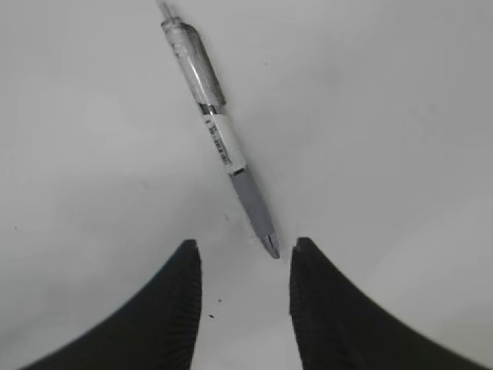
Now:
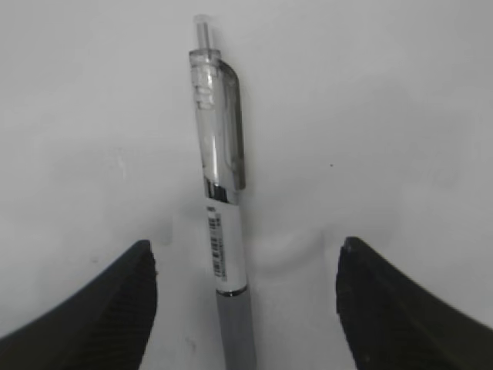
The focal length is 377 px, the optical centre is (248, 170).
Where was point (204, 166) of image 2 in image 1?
[194, 95]
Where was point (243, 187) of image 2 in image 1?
[225, 102]
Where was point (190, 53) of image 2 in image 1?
[161, 24]
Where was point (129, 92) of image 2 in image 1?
[131, 64]
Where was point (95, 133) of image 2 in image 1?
[119, 98]
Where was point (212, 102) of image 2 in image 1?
[185, 52]
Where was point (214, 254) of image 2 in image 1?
[219, 150]
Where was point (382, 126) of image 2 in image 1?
[301, 32]
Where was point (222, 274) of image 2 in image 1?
[228, 162]
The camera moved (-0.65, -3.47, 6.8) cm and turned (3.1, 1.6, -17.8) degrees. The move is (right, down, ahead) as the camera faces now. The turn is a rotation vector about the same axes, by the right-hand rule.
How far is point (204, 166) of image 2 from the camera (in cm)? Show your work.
Match in image 1: (194, 95)
Lens distortion: small
With the camera's turn undone = (194, 95) rotated by (-3.1, -1.6, 17.8) degrees = (206, 101)
Parallax in y = 101 - 166 = -65 px
Pixels from centre = 101 - 170 = -69 px
Depth = (focal length × move down - pixels from centre × move ahead) / parallax = (377 × (-3.47) - (-69) × 6.8) / (-65) = (-1308.19 - (-469.2)) / (-65) = -838.99 / (-65) = 12.9 cm
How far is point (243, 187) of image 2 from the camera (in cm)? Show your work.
Match in image 1: (225, 102)
Lens distortion: small
With the camera's turn undone = (225, 102) rotated by (-3.1, -1.6, 17.8) degrees = (233, 117)
Parallax in y = 117 - 187 = -70 px
Pixels from centre = 117 - 170 = -53 px
Depth = (focal length × move down - pixels from centre × move ahead) / parallax = (377 × (-3.47) - (-53) × 6.8) / (-70) = (-1308.19 - (-360.4)) / (-70) = -947.79 / (-70) = 13.5 cm
